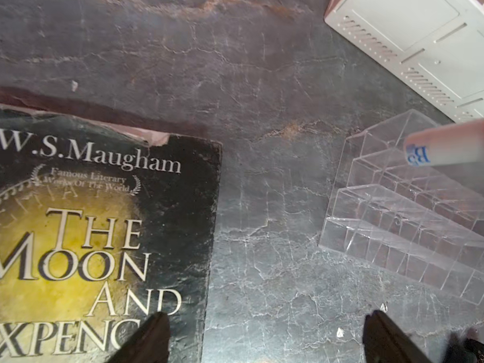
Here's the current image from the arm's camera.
[request] If a cloth were dragged sideways across the view toward the left, which would be the final one it met, the white lipstick seen at (x=456, y=145) or the maugham book seen at (x=51, y=245)?
[reply] The maugham book.
[request] Hit the white lipstick seen at (x=456, y=145) sideways toward the farthest side edge of the frame. Which way is that, left or right?
[reply] Left.
[request] Which direction, right or left, would you tug the organizer seen at (x=406, y=240) to get it farther from the middle of the image?
[reply] Right.
[request] After a horizontal flip (left swapped with right), which half of the image would the part of the organizer seen at (x=406, y=240) be in, left or right?
[reply] Left.
